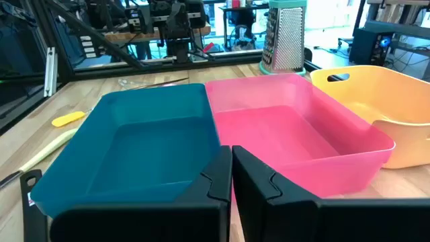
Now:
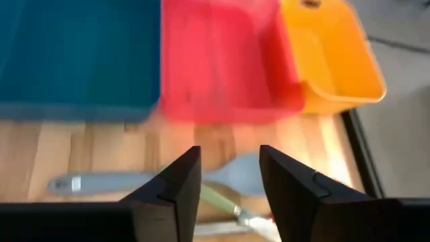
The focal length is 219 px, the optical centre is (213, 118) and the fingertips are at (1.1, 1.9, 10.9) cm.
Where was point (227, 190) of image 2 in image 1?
out of view
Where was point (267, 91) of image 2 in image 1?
[334, 150]
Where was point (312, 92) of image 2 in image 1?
[391, 125]
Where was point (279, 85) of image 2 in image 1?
[345, 141]
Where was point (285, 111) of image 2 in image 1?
[371, 153]
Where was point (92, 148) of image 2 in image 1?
out of view
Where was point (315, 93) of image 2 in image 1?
[396, 124]
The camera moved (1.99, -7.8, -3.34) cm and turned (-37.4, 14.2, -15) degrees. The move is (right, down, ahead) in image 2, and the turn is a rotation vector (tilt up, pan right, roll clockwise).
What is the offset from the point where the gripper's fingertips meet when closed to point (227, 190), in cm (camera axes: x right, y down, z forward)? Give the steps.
Same point in image 1: out of view, so can't triangulate
Depth ≈ 27.9 cm
Right of the camera = (x - centre x) × depth / focal length = (227 - 213) × 27.9 / 219 = 1.8 cm
Down from the camera = (y - centre y) × depth / focal length = (190 - 118) × 27.9 / 219 = 9.2 cm
From the fingertips = (right, down, depth) - fingertips = (1.8, 9.2, 27.9) - (1.1, 1.9, 10.9) = (0.7, 7.3, 17.0) cm
Would the fingertips close on that exact spot? no
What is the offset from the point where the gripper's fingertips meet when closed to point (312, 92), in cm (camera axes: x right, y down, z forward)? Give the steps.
Same point in image 1: (391, 125)
Lens distortion: small
With the camera's turn undone = (391, 125) rotated by (37.4, -14.2, 15) degrees = (342, 19)
Disparity in y = 19 - 92 = -73 px
Pixels from centre = 19 - 118 = -99 px
Depth = (focal length × move down - pixels from centre × move ahead) / disparity = (219 × (-7.8) - (-99) × (-3.34)) / (-73) = (-1708.2 - 330.66) / (-73) = -2038.86 / (-73) = 27.9 cm
Right of the camera = (x - centre x) × depth / focal length = (312 - 213) × 27.9 / 219 = 12.6 cm
Down from the camera = (y - centre y) × depth / focal length = (92 - 118) × 27.9 / 219 = -3.3 cm
From the fingertips = (right, down, depth) - fingertips = (12.6, -3.3, 27.9) - (1.1, 1.9, 10.9) = (11.5, -5.2, 17.0) cm
Would the fingertips close on that exact spot? no
